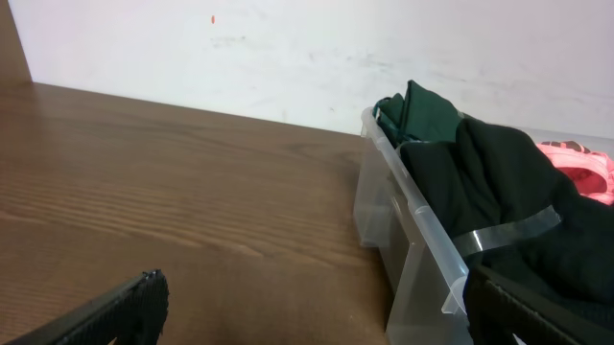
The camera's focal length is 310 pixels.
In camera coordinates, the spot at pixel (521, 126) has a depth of 600 mm.
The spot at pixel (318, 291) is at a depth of 297 mm.
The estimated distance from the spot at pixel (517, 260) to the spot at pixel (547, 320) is 152 mm.
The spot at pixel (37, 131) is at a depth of 454 mm.
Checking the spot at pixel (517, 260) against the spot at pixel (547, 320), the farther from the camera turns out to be the spot at pixel (517, 260).
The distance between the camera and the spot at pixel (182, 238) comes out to 326 mm.
